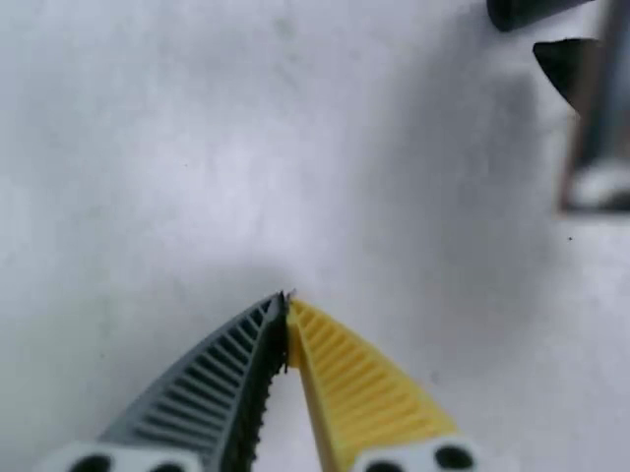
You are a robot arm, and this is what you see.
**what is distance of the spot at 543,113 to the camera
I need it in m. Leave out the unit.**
0.149

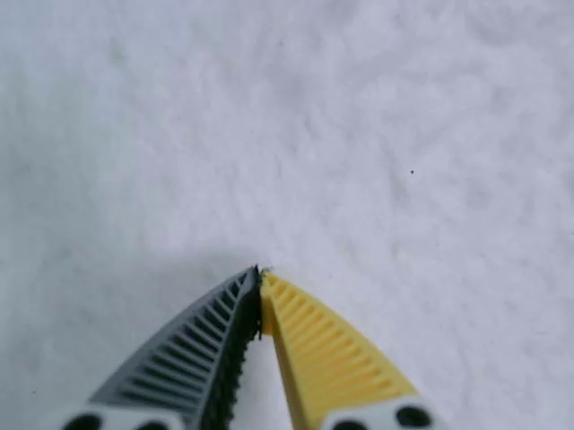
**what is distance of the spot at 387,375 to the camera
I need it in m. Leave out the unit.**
0.086

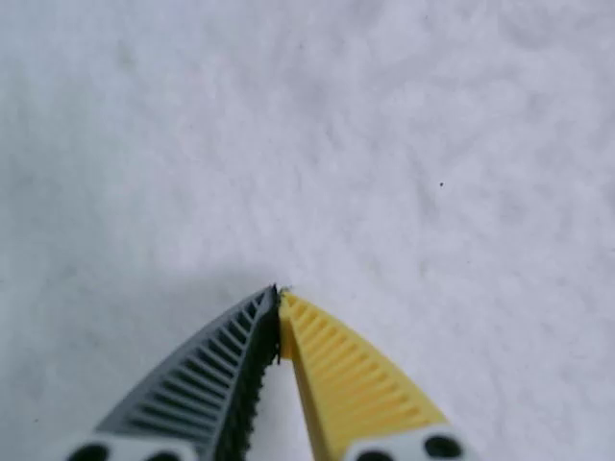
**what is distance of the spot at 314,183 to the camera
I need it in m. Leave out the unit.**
0.146

